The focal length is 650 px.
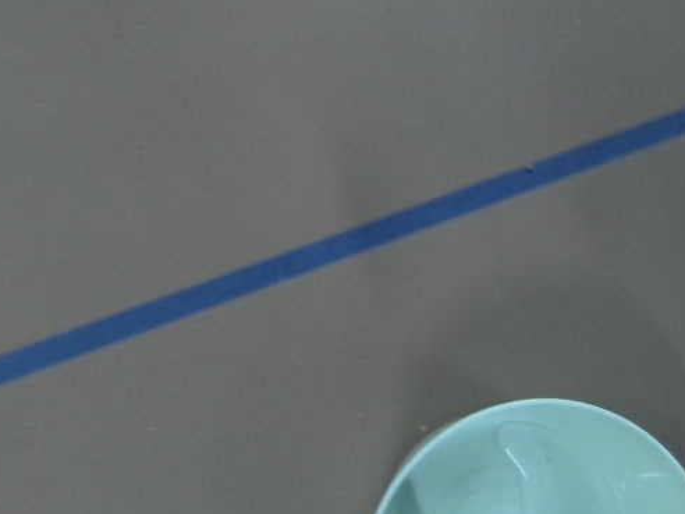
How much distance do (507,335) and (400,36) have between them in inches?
5.39

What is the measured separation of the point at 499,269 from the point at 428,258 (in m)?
0.031

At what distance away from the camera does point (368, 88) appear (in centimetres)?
27.7

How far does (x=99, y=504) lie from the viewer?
25.8 cm

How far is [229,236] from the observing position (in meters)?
0.268

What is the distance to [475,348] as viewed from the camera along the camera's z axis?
0.892ft

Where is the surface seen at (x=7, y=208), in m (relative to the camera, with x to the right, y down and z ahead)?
(-0.135, -0.020, 0.264)

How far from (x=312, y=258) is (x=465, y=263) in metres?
0.065

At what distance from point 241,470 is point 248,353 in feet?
0.153

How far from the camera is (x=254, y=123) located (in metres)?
0.273

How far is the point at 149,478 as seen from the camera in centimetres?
26.0

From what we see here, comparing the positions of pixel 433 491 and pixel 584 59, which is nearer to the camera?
pixel 433 491

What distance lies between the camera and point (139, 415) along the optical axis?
261 millimetres

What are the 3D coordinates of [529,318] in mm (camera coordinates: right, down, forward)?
(80, 26, 274)

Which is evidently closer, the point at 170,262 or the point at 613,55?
the point at 170,262

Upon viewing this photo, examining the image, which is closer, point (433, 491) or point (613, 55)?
point (433, 491)

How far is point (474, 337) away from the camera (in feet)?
0.892

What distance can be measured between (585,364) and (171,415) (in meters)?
0.173

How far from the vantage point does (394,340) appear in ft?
0.884

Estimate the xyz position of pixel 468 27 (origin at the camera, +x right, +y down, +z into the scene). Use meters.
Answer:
(0.056, -0.102, 0.283)

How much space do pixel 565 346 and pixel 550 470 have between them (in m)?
0.051
